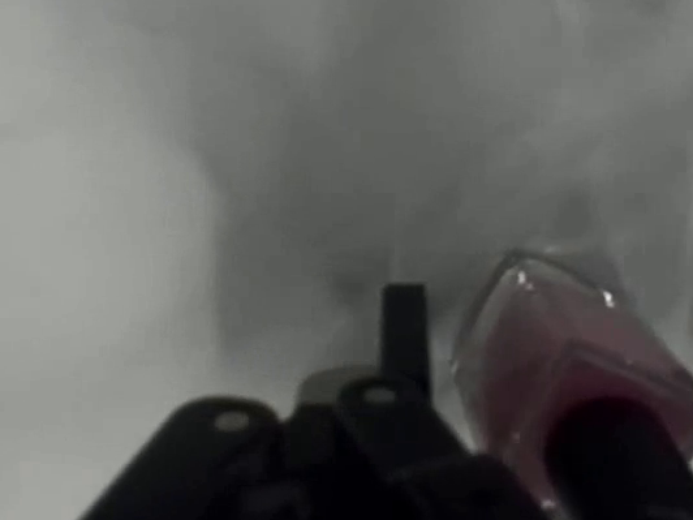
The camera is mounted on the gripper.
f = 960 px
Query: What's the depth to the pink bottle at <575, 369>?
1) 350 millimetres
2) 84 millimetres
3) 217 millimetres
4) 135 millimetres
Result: 4
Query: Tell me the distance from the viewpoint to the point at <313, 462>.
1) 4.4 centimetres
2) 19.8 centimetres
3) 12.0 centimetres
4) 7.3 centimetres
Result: 3
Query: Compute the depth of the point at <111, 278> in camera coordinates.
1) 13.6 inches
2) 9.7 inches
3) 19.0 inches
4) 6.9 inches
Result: 4
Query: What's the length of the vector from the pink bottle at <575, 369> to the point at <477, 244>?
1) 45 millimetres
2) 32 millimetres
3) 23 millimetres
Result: 1
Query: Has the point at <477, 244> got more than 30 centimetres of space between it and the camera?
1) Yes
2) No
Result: 2
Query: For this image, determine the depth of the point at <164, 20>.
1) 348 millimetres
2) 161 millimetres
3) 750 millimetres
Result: 2
